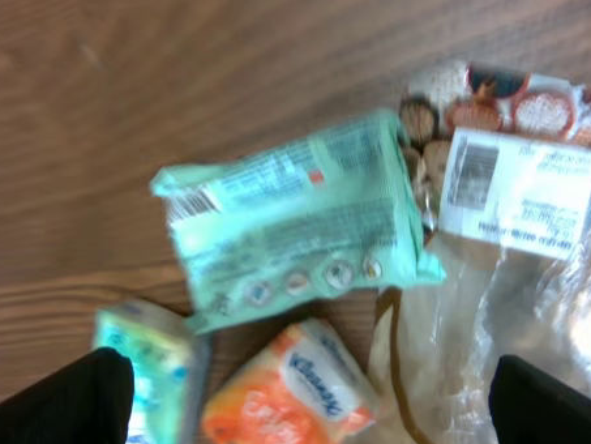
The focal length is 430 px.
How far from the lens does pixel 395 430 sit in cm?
18.4

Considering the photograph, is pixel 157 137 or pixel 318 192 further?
pixel 157 137

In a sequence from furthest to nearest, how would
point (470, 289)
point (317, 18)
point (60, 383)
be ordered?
point (317, 18) > point (470, 289) > point (60, 383)

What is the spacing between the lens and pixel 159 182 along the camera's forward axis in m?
0.191

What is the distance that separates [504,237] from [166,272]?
0.159 metres

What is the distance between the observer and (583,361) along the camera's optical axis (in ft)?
0.477

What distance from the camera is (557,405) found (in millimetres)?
70

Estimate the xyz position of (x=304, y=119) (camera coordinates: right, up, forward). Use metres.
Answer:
(0.004, 0.047, 0.194)

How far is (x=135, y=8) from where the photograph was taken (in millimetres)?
205

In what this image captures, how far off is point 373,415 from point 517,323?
0.070m

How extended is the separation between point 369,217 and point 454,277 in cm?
4.1

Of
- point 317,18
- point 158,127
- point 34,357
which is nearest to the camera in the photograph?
point 317,18

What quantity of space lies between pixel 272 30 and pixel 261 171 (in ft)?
0.226

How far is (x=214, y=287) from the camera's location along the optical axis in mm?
190

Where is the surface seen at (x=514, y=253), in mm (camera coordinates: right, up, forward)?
(77, -11, 146)

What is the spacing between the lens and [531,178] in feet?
0.476

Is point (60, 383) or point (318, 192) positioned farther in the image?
point (318, 192)

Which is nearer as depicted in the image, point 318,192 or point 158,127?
point 318,192

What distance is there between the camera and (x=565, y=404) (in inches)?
2.73

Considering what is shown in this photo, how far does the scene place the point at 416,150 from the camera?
16.7 cm

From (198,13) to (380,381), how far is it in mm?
194

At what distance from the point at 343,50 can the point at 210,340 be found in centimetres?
15.1

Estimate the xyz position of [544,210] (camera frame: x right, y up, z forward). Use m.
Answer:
(0.085, 0.004, 0.141)
